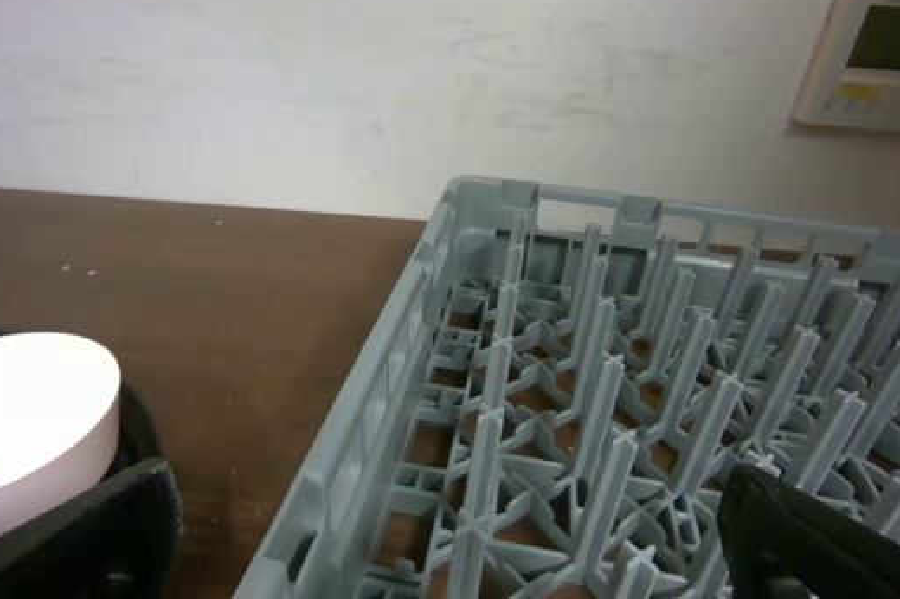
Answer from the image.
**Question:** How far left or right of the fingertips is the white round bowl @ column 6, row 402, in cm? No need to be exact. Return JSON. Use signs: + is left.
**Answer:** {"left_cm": 25}

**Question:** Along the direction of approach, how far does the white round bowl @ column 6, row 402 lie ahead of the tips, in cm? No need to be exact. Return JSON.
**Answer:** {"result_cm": 19}

